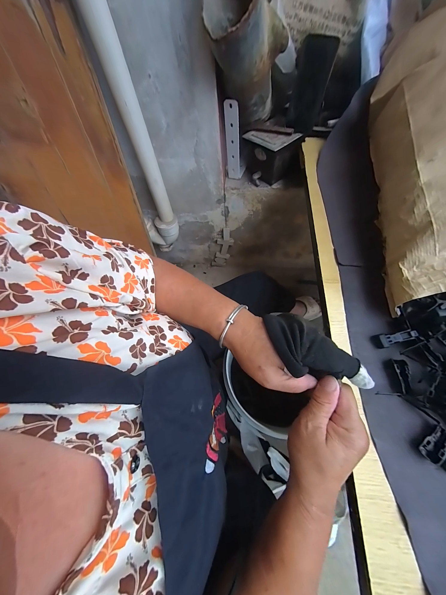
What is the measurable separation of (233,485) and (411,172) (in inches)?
23.39

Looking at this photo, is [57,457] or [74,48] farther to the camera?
[74,48]

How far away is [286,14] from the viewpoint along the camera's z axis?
1.345 feet

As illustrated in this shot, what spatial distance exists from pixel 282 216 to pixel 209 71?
418 millimetres

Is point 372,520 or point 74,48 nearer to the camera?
point 372,520

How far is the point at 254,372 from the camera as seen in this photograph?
0.211 metres

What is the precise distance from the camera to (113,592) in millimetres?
124

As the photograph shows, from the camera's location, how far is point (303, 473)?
18.6 cm

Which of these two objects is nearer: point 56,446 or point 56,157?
point 56,446

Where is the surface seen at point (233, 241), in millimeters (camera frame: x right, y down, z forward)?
(47, -239, 854)

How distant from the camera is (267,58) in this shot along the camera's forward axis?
0.395 metres

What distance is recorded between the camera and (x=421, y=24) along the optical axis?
0.413 meters

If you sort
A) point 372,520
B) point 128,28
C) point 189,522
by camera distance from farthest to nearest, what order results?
point 128,28 > point 372,520 > point 189,522

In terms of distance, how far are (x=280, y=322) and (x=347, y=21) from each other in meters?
0.701

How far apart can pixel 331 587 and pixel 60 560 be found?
2.883 ft

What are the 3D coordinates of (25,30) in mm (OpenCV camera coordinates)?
(-359, -486, 363)

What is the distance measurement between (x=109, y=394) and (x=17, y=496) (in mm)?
62

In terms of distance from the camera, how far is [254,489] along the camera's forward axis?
322 millimetres

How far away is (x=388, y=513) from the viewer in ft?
0.724

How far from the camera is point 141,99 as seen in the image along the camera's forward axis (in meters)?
0.465

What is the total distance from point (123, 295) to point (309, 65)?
0.700 m

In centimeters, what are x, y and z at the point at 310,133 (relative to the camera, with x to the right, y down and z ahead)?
(24.2, -45.3, 55.0)

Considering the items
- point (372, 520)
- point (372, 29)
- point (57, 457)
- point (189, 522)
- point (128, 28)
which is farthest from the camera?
point (372, 29)
